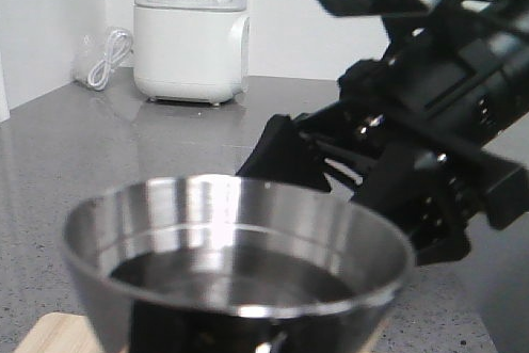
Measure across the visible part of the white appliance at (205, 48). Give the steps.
True size ≈ 19.6 cm
Edge pixels: (134, 48), (246, 48)
Apparent size = 246 - 134 = 112 px
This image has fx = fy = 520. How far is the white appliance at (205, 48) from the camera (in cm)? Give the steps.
Distance from the camera = focal length · true size / apparent size = 520 · 19.6 / 112 = 91.0 cm
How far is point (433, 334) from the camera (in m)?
0.369
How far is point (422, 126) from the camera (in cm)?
22.2
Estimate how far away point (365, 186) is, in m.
0.210
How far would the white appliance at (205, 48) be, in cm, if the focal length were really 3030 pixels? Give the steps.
Distance from the camera = focal length · true size / apparent size = 3030 · 19.6 / 112 = 530.3 cm
